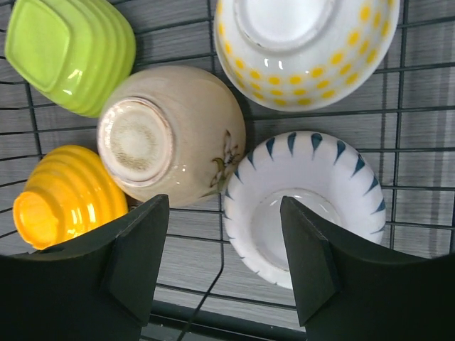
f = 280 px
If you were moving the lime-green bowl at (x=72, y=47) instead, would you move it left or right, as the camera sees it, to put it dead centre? right
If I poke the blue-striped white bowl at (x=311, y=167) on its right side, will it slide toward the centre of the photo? yes
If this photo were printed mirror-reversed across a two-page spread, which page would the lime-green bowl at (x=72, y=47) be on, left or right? right
